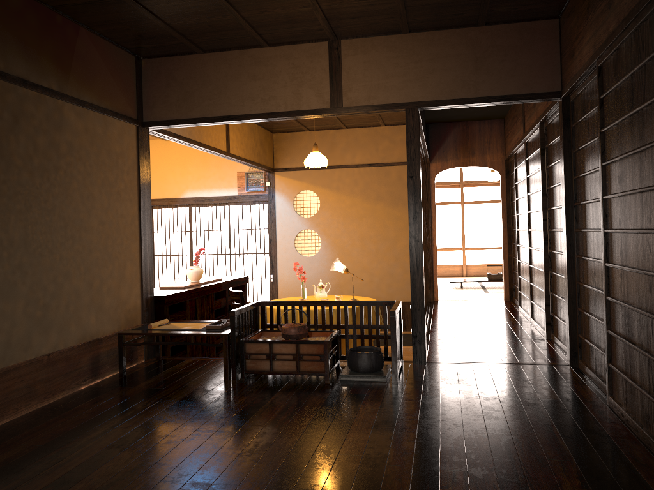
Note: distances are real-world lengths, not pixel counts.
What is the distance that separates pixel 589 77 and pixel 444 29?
122 cm

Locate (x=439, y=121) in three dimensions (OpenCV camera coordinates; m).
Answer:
(1.60, -1.53, 8.08)

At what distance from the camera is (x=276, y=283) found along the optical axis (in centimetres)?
869

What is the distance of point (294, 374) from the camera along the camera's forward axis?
393cm

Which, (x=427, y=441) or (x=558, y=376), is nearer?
(x=427, y=441)

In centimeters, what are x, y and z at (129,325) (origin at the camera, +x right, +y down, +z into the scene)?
(-161, 79, 461)

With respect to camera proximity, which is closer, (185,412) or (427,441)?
(427,441)

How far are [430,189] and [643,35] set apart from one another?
5.66 metres

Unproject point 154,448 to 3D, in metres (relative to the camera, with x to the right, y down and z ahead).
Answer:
(-0.85, 1.09, 2.81)

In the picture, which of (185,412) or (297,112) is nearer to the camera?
(185,412)

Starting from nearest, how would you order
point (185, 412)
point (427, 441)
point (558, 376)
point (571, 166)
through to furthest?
point (427, 441) → point (185, 412) → point (558, 376) → point (571, 166)

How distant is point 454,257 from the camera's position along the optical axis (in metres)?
16.3

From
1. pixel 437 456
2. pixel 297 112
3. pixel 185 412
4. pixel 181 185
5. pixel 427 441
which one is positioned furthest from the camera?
pixel 181 185

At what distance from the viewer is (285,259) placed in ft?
28.5

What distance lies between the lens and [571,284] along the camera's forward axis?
4.20 m

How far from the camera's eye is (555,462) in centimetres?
251

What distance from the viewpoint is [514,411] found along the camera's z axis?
127 inches

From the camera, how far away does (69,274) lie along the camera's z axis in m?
3.89

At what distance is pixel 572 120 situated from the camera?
415 centimetres

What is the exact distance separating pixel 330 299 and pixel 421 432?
12.4ft

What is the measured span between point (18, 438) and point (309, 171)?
20.0 ft

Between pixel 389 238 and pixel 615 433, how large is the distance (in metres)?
5.62

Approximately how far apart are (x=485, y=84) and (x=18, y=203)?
3.35 meters
